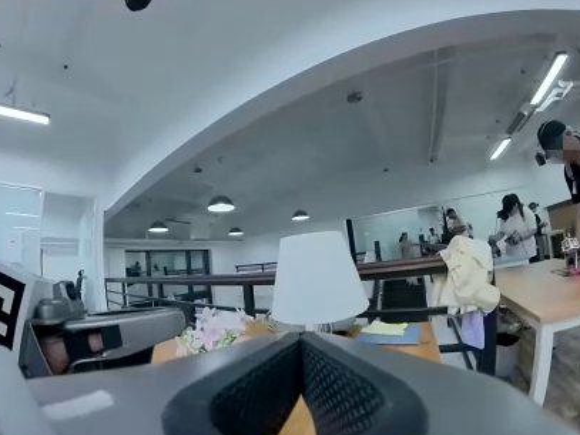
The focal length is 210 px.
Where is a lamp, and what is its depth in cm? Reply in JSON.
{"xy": [318, 280], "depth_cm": 38.5}
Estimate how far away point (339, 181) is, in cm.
534.9
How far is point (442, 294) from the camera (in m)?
0.76
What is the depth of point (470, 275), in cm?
65.4
